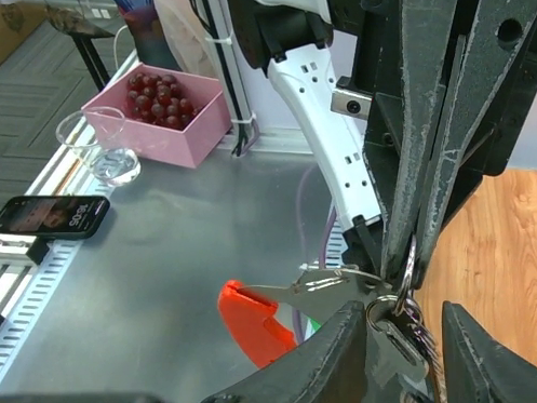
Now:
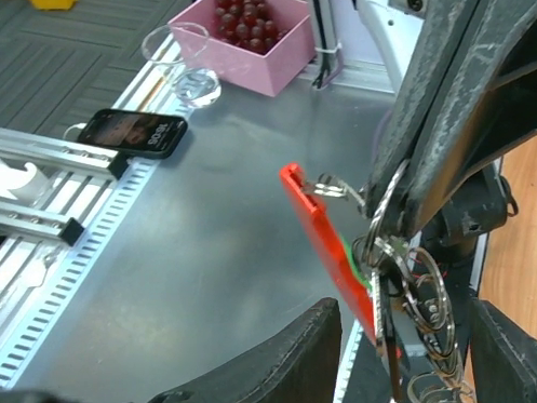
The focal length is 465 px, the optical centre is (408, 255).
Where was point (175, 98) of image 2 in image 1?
[93, 179]
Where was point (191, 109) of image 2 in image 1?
[112, 188]
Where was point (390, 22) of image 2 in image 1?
[301, 89]
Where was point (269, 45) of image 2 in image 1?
[186, 121]
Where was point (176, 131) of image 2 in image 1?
[98, 210]
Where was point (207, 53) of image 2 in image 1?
[125, 133]
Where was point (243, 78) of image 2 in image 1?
[162, 153]
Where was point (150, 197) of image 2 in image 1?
[75, 277]
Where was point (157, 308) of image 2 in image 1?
[94, 386]
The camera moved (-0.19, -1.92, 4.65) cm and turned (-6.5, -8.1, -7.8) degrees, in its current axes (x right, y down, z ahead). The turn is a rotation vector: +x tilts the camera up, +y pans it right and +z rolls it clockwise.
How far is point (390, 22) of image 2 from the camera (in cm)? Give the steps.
Match in image 1: (301, 89)
Lens distortion: small
Without the rotation = (301, 89) rotated by (6.5, 8.1, 7.8) degrees = (392, 22)
Parallax in x = 392 − 390 = 2 px, too small to triangulate
Estimated depth ≈ 43.2 cm
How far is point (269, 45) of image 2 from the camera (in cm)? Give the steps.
Match in image 1: (186, 121)
Lens distortion: small
Without the rotation = (186, 121) rotated by (6.5, 8.1, 7.8) degrees = (278, 46)
Parallax in x = 278 − 269 = 9 px, too small to triangulate
Estimated depth ≈ 70.7 cm
